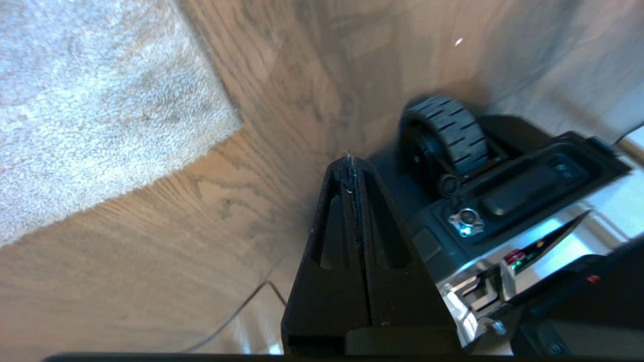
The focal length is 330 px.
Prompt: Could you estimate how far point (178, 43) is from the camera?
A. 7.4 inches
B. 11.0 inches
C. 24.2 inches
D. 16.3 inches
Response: B

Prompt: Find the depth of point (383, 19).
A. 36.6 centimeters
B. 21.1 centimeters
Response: A

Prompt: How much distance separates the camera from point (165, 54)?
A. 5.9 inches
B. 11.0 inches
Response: B

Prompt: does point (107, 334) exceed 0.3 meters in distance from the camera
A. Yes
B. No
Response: A

